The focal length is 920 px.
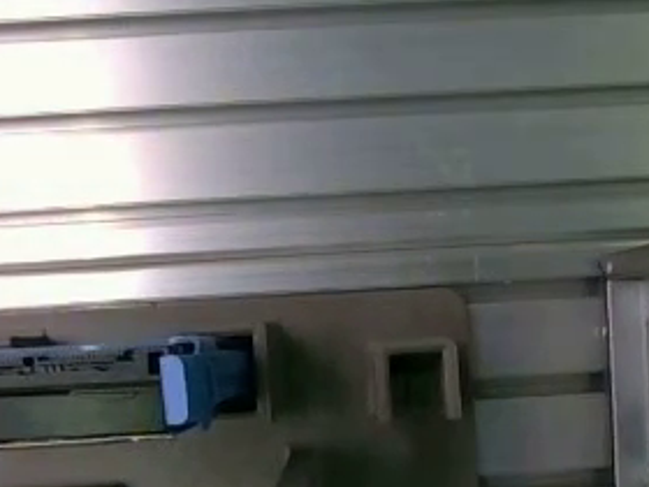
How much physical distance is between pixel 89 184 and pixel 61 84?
43 millimetres

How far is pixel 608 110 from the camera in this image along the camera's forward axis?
0.38 m

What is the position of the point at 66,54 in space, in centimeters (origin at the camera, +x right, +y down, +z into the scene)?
(-10.7, -7.8, 39.1)

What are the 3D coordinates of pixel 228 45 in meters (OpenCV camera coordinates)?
(-0.040, -0.082, 0.390)

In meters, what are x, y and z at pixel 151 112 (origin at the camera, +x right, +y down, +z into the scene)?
(-0.071, -0.054, 0.388)

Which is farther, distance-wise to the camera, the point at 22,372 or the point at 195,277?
the point at 195,277

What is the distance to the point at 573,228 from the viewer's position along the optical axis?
0.38 meters

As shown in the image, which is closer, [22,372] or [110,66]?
[22,372]

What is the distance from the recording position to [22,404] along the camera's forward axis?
0.732 feet

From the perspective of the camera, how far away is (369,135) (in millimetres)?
385

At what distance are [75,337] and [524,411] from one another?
0.19 meters

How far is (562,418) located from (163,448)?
0.16 metres

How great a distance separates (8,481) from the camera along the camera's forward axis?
36.9cm

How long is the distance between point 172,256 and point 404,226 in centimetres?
9.7

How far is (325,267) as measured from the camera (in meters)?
0.38

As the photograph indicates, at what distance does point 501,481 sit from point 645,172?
0.14 metres

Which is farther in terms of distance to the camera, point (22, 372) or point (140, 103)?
point (140, 103)

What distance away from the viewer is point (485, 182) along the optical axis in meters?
0.38

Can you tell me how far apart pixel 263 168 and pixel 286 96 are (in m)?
0.03

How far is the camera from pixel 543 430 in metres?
0.37

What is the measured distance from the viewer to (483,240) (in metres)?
0.38
